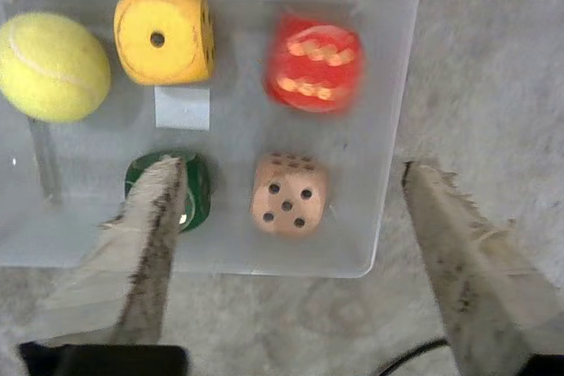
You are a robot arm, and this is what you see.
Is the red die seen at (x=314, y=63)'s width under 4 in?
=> Yes.
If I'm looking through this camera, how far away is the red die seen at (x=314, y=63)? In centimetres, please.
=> Looks like 22.4 cm.
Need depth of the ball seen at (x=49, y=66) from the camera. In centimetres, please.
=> It's 22.0 cm away.
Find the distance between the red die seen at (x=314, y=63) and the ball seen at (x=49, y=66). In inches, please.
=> Around 6.3 in.
